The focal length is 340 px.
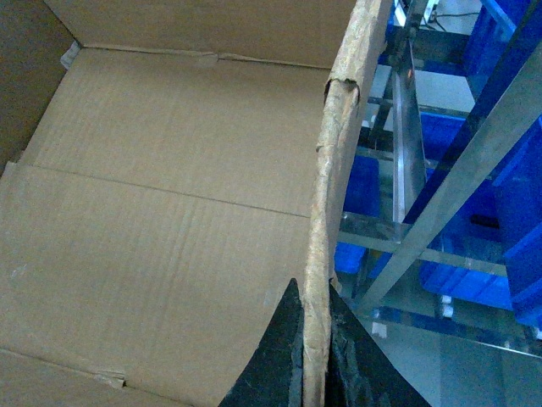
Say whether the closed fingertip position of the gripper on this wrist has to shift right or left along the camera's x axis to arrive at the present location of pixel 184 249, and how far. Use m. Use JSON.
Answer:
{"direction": "left", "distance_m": 0.083}

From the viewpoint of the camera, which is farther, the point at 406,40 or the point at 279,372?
the point at 406,40

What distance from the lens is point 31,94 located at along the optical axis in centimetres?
31.7

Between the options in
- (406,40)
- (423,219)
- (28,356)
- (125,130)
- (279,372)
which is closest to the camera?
(279,372)

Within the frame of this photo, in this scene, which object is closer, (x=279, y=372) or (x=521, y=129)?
(x=279, y=372)

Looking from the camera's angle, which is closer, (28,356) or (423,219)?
(28,356)

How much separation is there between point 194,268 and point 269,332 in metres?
0.201

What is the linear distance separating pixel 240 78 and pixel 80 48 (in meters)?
0.184

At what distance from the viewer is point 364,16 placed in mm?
98

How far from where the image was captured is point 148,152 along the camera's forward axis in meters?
0.303

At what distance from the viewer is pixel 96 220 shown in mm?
285

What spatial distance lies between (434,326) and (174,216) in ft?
2.503

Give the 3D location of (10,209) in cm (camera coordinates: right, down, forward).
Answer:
(-23.6, 0.0, 29.7)

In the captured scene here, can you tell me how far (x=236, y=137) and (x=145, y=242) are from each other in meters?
0.118

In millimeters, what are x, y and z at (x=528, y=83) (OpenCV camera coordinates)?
(189, -95, 254)

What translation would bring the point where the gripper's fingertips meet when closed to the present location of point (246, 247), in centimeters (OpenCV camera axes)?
(-3.3, 0.6, 16.3)

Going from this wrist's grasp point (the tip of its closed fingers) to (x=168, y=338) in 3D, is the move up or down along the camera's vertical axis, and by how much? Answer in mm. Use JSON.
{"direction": "down", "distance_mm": 73}

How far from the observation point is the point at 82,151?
0.311m

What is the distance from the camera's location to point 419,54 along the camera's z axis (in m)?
0.938

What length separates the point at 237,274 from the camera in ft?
0.846

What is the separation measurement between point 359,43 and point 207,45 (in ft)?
0.881

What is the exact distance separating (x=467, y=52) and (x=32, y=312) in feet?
3.564

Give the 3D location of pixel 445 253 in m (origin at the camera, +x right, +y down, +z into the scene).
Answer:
(0.243, 0.063, 0.486)

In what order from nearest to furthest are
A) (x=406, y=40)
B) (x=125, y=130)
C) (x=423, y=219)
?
(x=125, y=130)
(x=423, y=219)
(x=406, y=40)

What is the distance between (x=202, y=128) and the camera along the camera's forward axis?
1.004ft

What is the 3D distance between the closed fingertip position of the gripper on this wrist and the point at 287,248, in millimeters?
160

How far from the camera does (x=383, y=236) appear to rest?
49.7cm
